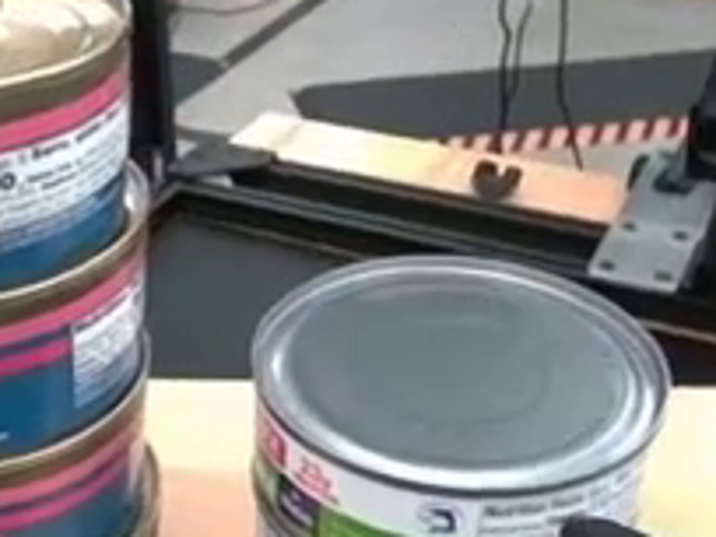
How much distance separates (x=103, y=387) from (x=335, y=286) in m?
0.066

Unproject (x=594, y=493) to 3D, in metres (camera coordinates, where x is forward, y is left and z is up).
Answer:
(0.235, -0.045, -0.044)

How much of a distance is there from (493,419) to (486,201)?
626 mm

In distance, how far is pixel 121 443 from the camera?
0.259 metres

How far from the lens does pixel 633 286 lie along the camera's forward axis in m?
0.747

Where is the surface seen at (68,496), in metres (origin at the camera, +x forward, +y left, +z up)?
(0.250, 0.066, -0.052)

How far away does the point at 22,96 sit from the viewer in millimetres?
201

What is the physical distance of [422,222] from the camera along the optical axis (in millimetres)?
838

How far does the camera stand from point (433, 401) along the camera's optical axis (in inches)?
9.83

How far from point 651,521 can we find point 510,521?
15.0 centimetres

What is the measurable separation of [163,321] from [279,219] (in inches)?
5.76

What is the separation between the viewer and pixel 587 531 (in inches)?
4.20

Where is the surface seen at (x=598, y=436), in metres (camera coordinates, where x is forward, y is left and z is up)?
(0.243, -0.047, -0.034)

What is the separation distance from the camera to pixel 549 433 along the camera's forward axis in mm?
243

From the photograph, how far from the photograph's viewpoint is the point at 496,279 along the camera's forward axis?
0.952ft

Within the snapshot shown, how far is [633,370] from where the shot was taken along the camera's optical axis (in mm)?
261
